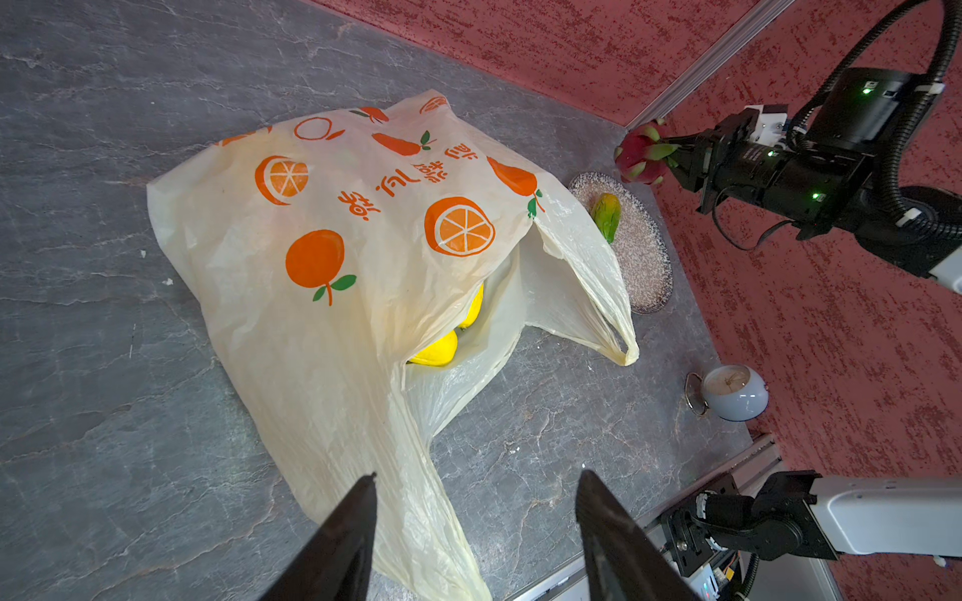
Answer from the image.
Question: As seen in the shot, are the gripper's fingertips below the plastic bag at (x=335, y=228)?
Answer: Yes

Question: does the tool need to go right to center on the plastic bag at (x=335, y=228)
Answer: No

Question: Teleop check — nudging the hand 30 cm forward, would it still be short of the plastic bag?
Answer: No

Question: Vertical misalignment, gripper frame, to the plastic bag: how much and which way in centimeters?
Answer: Up by 2.1 cm

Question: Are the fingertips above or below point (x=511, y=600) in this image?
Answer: Above

